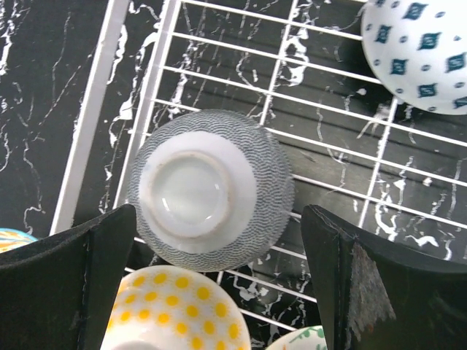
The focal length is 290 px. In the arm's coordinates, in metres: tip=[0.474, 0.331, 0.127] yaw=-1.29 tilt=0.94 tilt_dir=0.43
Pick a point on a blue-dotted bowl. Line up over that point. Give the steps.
Blue-dotted bowl: at (414, 39)
Going straight down, the gripper lands at: (220, 209)
Offset right in the image ≈ 0.106 m
Offset up in the image ≈ 0.094 m
Image right, in the arm's axes = (cos(yaw), sin(yaw)) = (cos(-1.29), sin(-1.29)) = (0.277, -0.961)
Image up, in the arm's axes = (-sin(yaw), cos(yaw)) = (0.961, 0.277)
Move = offset right × image right + offset up × image up = 0.106 × (0.277, -0.961) + 0.094 × (0.961, 0.277) = (0.120, -0.076) m
New position = tip + move = (0.474, 0.331) + (0.120, -0.076) = (0.594, 0.255) m
Distance to move = √(0.120² + (-0.076)²) = 0.142 m
Lined up already (within 0.02 m)? 0.142 ≥ 0.02, so no
